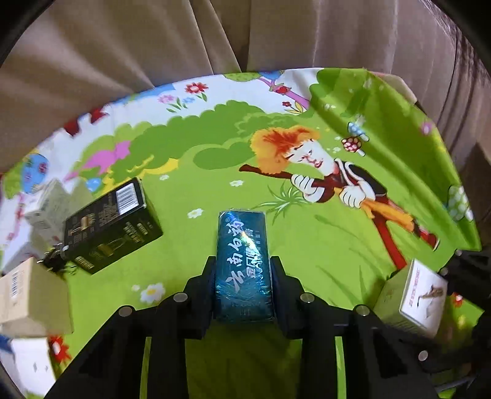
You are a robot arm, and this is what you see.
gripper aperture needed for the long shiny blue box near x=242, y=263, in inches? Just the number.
1.2
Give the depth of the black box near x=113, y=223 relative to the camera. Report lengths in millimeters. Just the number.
108
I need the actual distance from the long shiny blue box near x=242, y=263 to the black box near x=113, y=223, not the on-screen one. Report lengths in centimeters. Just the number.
9.0
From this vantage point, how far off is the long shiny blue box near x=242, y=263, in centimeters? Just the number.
10.0
